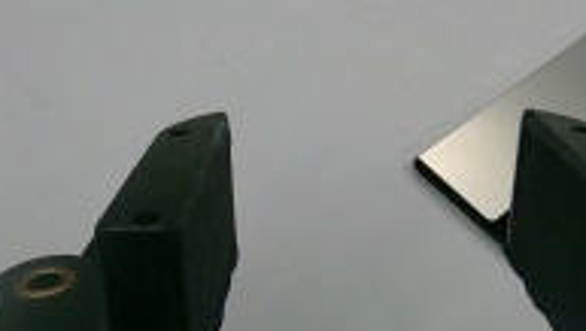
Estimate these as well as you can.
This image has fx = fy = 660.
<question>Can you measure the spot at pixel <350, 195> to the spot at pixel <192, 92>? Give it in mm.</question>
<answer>Approx. 61 millimeters</answer>
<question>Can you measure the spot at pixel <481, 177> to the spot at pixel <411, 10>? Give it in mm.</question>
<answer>Approx. 73 millimeters</answer>
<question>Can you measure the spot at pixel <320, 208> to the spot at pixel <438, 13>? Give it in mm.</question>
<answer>Approx. 90 millimeters</answer>
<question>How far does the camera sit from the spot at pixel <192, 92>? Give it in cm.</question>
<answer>Approx. 20.9 centimeters</answer>
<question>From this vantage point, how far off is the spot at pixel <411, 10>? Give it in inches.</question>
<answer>Approx. 9.1 inches</answer>
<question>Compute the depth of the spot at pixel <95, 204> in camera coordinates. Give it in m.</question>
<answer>Approx. 0.186 meters</answer>
